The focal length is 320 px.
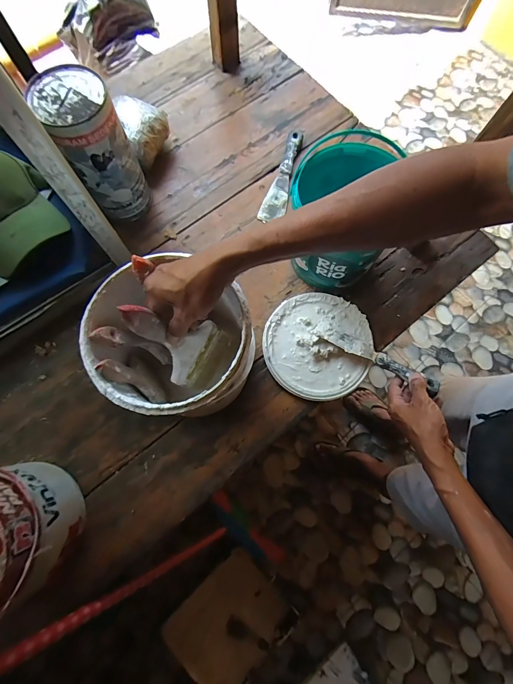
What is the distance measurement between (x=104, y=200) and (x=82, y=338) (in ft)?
1.022

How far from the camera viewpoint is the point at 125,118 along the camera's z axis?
0.563m

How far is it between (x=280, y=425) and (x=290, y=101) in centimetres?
66.8

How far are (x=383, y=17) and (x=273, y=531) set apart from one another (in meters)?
2.681

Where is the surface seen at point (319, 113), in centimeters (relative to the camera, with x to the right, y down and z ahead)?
(13.2, -48.1, 66.6)

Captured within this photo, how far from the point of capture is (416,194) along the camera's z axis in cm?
25.8

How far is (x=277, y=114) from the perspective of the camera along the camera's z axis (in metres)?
0.664

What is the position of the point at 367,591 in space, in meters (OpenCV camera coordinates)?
(0.387, 0.871, 1.105)

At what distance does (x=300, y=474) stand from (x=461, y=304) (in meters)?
1.007

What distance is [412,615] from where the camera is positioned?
107.3 centimetres

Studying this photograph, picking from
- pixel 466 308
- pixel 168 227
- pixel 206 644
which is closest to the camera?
pixel 168 227

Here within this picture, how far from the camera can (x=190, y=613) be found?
1033 millimetres

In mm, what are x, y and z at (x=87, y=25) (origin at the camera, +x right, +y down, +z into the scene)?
(-588, -1104, 1102)

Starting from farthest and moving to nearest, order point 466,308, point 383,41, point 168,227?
point 383,41 → point 466,308 → point 168,227

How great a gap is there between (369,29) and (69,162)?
2.318 metres

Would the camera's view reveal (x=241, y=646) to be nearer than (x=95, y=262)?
No

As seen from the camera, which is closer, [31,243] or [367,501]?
[31,243]

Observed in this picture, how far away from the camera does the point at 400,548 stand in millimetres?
1129

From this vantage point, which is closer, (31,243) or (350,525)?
(31,243)

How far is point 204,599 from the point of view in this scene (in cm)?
106.0

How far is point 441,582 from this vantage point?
3.642 feet

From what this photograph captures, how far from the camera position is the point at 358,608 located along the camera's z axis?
3.586 feet

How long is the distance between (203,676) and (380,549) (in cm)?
70.0
